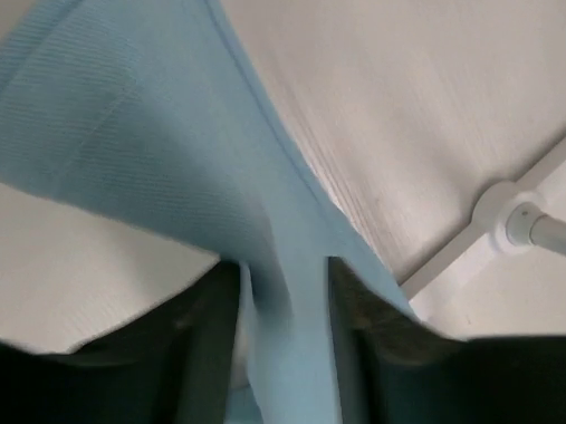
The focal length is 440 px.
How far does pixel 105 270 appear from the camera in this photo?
291 mm

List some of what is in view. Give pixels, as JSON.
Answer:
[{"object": "cloth", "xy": [141, 132]}]

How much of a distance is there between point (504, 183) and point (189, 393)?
13.36 inches

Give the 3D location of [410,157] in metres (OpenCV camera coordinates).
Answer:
(0.097, -0.041, 0.331)

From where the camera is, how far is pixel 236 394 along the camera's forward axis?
322 millimetres

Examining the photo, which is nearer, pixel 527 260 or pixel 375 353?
pixel 375 353

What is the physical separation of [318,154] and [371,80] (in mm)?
64

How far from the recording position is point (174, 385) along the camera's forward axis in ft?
0.242

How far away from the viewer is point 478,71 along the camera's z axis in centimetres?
33.0

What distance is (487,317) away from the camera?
1.278 ft

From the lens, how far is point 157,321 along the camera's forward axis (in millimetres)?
89

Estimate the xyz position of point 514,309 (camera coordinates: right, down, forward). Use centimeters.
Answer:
(21.6, 9.1, 39.7)

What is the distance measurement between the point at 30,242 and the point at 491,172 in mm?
343

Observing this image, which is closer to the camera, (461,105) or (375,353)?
(375,353)

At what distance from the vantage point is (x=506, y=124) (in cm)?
34.8

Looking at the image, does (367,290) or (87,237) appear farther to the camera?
(87,237)

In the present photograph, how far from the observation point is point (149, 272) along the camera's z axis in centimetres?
29.9

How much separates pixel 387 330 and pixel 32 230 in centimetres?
26.0
